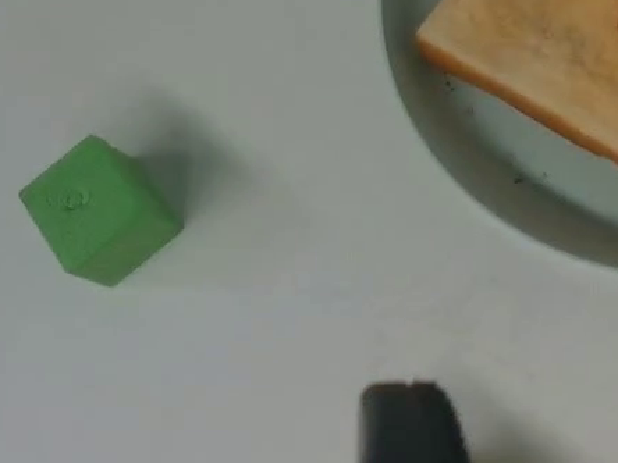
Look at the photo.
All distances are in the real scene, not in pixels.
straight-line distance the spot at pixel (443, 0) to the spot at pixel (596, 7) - 4.6cm
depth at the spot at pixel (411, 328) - 40.9cm
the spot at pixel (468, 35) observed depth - 39.9cm
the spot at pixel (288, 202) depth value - 42.8cm
